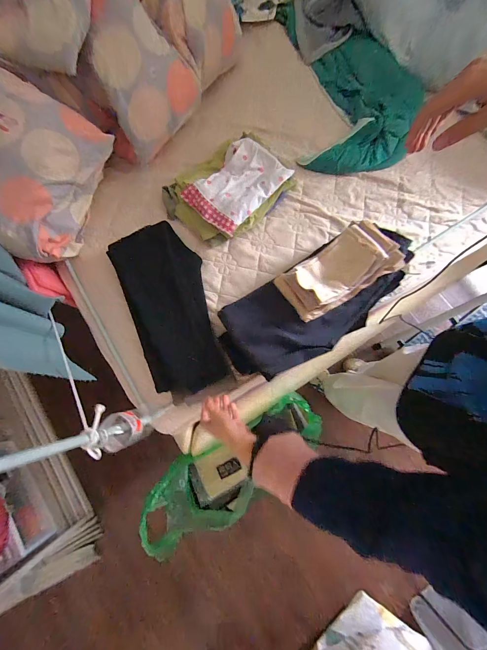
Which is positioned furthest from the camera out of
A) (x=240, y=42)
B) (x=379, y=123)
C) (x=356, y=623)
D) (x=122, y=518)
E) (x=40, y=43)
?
(x=122, y=518)

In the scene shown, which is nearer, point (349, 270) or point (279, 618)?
point (349, 270)

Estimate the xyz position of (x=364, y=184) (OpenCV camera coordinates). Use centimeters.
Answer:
(34.9, -40.7, 79.8)

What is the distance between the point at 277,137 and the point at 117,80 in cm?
44.6

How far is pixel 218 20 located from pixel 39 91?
59.1cm

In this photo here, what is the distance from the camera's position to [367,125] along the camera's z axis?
0.788 meters

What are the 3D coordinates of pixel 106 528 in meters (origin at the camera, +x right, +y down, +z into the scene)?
(-0.587, 0.875, 1.183)

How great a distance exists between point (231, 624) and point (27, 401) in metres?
1.266

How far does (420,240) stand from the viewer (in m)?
0.760

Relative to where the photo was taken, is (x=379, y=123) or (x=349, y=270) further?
(x=379, y=123)

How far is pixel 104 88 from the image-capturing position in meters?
0.661

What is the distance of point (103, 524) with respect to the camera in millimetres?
1172

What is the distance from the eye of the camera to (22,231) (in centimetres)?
65.1

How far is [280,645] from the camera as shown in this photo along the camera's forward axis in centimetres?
108.1

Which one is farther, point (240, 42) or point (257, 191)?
point (240, 42)

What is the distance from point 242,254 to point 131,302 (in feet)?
1.037

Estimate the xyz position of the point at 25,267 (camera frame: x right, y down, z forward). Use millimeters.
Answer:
(-562, -149, 712)

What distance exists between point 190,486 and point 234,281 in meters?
0.694

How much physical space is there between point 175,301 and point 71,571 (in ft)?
3.630

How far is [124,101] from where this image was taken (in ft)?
2.244

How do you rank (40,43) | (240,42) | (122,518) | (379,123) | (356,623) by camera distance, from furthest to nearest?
(122,518) → (356,623) → (240,42) → (379,123) → (40,43)

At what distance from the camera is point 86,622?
114.9 centimetres

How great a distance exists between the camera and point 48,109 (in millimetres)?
626
